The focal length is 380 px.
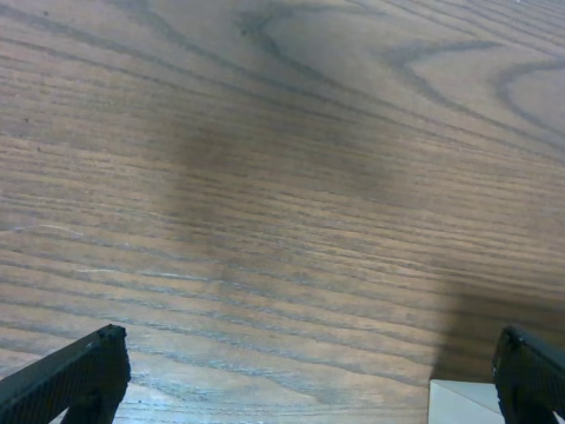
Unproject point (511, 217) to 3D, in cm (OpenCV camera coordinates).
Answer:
(17.6, 0.4, 28.3)

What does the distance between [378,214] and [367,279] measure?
46 mm

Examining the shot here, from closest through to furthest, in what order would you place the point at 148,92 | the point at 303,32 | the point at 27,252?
1. the point at 27,252
2. the point at 148,92
3. the point at 303,32

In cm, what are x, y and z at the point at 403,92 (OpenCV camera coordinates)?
(9.1, -9.0, 28.3)

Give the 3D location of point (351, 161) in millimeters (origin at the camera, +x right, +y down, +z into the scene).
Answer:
(49, -35, 267)

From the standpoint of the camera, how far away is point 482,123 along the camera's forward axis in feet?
0.96

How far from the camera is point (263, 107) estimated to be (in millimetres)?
262

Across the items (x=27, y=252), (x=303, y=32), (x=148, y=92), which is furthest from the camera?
(x=303, y=32)

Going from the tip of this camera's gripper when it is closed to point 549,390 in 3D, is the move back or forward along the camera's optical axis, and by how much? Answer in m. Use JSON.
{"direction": "back", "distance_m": 0.024}

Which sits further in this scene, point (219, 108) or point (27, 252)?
point (219, 108)

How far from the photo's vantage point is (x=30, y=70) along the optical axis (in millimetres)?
241

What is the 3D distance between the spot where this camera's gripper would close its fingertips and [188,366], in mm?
157

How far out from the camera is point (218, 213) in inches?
9.68

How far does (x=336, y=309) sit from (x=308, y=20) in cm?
20.7

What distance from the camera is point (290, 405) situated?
9.23 inches

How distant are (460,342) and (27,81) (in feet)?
1.08

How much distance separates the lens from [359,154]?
0.27m

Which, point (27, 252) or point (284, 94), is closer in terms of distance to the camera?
point (27, 252)

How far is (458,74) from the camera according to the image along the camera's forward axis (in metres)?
0.29

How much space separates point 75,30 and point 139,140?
0.271ft

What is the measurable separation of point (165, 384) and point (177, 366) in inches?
0.45

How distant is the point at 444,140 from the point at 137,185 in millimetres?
220

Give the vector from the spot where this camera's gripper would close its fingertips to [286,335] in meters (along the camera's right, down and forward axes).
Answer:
(-0.002, 0.044, 0.146)

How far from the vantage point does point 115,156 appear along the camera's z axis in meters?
0.24

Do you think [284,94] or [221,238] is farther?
[284,94]

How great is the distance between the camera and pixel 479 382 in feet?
0.84

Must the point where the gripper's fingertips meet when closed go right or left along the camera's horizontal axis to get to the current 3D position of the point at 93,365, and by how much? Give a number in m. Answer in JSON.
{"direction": "left", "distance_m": 0.045}
